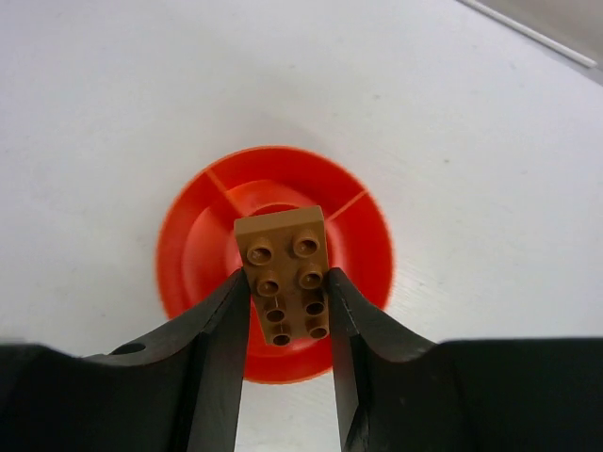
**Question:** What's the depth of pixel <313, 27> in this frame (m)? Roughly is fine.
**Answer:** about 0.36 m

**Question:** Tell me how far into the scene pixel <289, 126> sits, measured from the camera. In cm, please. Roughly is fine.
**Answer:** about 34 cm

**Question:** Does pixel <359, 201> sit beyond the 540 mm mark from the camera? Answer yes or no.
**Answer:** no

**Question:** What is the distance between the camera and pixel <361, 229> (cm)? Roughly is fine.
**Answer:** about 26 cm

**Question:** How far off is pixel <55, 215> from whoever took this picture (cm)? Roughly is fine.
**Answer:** about 31 cm

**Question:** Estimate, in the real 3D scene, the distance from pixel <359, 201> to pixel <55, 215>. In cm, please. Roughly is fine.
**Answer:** about 25 cm

